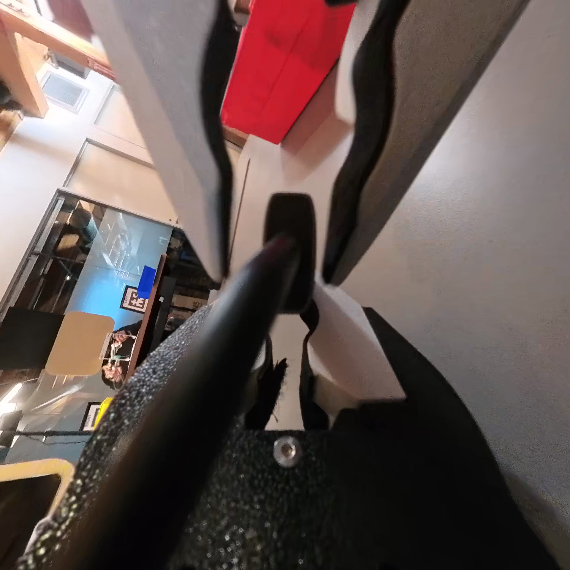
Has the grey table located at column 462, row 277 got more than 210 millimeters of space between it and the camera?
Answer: no
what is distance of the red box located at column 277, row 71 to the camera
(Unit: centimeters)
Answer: 29.0
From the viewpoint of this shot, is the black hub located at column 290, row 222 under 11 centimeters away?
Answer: yes
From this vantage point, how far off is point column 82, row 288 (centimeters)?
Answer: 321.8
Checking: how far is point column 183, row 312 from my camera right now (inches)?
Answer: 150.6
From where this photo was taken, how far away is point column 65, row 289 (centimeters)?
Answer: 314.7
